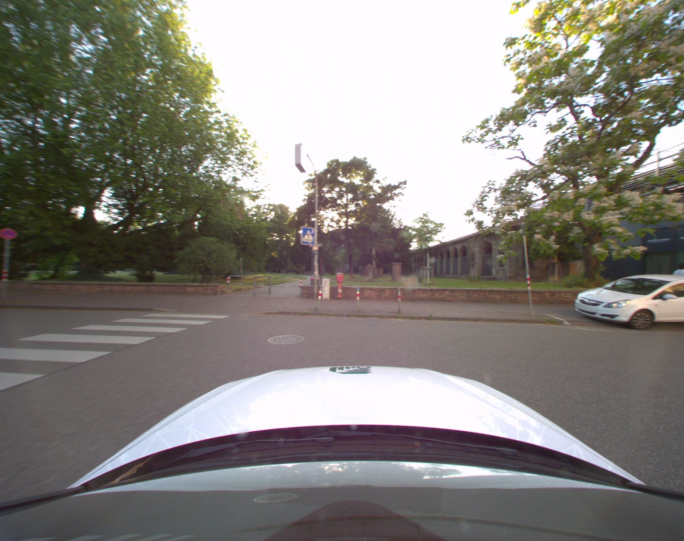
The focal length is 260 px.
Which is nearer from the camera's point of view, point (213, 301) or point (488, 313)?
point (488, 313)

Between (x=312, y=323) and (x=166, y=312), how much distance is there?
20.4 ft

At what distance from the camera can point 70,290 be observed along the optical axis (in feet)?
46.5

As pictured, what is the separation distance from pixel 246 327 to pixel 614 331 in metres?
10.2

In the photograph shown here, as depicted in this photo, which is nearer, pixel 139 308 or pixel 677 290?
pixel 677 290

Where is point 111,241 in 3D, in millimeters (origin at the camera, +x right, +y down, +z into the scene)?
(-13044, -1528, 14165)

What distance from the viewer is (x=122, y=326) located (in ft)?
23.8

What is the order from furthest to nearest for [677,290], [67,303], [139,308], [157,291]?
1. [157,291]
2. [67,303]
3. [139,308]
4. [677,290]

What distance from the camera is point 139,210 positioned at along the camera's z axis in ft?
63.8

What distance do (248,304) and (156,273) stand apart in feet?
32.9

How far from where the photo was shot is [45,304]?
35.6 ft

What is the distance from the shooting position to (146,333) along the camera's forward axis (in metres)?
6.31

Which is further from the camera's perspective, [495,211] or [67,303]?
[67,303]

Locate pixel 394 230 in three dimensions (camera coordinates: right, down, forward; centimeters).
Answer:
(925, -739, 4952)

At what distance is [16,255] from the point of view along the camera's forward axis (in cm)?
1854

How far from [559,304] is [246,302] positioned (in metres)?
13.7

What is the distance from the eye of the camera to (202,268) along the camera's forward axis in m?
17.5

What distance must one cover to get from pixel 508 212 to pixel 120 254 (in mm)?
19967

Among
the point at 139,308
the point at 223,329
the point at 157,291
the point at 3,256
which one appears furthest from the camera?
the point at 3,256

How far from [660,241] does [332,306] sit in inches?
916

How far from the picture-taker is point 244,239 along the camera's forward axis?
23852 mm

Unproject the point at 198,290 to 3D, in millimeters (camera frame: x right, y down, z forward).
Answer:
(-7712, 1079, 13283)

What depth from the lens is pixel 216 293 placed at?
1310 centimetres
